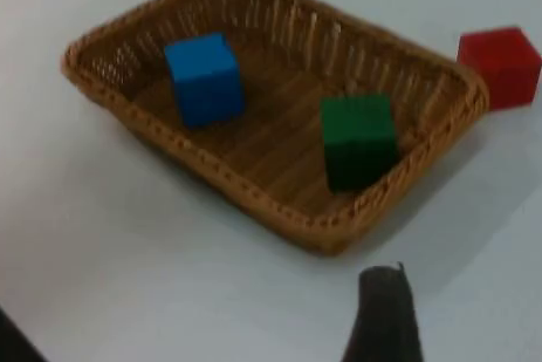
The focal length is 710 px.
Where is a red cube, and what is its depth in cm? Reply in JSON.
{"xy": [501, 54], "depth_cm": 55.4}
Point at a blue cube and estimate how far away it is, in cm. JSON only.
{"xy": [205, 73], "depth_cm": 53.6}
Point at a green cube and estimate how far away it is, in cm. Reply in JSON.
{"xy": [361, 151], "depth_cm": 47.9}
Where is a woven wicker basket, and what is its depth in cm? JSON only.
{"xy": [303, 52], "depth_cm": 61.1}
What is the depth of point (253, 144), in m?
0.551
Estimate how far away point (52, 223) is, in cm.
51.0
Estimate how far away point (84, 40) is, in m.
0.568
